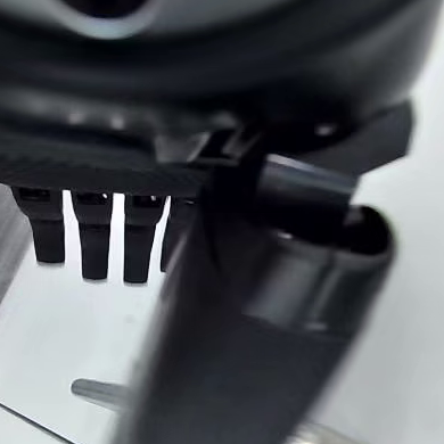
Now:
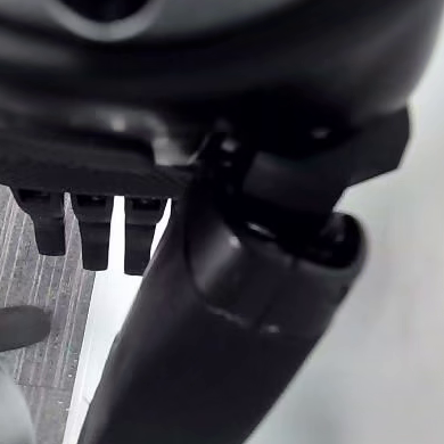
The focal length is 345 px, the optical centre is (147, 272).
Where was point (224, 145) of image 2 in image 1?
on the gripper
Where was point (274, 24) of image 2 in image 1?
on the gripper
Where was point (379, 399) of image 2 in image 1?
hidden
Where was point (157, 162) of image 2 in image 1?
on the gripper
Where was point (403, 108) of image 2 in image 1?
on the gripper
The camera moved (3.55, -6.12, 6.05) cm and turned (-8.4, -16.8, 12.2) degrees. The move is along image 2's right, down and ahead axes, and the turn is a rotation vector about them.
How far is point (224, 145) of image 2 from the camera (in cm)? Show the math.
In image 1: it moves with the camera, so can't triangulate
Depth ≈ 5.2 cm
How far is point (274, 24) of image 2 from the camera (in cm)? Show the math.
In image 1: it moves with the camera, so can't triangulate
Depth ≈ 3.9 cm
